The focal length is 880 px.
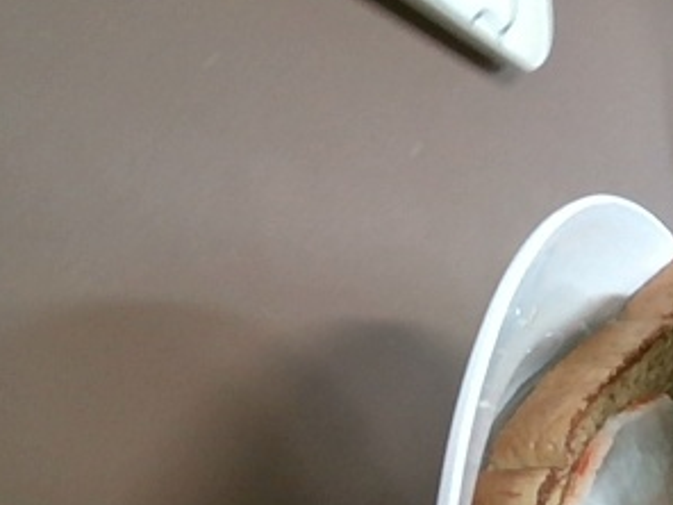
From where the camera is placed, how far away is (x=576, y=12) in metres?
0.494

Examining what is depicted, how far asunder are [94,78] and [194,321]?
6.1 cm

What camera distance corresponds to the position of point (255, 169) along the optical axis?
250 millimetres

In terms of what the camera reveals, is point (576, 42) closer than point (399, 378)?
No

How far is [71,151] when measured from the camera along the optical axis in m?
0.202

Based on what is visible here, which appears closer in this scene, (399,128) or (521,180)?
(399,128)

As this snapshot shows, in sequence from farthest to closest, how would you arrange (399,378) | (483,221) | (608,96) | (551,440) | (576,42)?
(608,96) > (576,42) > (483,221) > (399,378) > (551,440)

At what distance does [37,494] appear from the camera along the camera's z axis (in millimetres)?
185

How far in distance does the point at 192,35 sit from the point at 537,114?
232 mm

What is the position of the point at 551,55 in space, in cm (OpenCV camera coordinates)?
(11.1, -10.2, 44.9)

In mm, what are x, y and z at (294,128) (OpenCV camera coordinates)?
(-11, -36, 267)

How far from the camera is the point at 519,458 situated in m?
0.180

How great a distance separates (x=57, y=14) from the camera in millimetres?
204

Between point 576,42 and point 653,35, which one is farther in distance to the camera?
point 653,35

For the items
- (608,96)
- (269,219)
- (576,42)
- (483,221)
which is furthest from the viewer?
(608,96)

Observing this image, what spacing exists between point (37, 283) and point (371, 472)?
12.8cm

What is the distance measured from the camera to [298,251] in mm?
262

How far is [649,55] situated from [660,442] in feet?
1.582

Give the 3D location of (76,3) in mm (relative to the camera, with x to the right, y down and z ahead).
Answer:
(-56, -55, 208)

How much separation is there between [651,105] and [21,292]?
0.521 meters

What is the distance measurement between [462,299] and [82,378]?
177 mm

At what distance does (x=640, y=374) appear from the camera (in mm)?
201

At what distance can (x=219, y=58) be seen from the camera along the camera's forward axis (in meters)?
0.244
